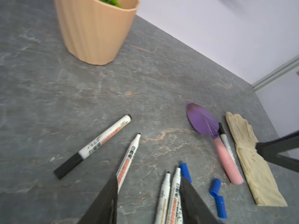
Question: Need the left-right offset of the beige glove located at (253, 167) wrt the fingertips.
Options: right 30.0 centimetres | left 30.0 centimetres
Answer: right 30.0 centimetres

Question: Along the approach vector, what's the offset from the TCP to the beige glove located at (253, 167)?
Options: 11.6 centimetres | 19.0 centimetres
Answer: 19.0 centimetres

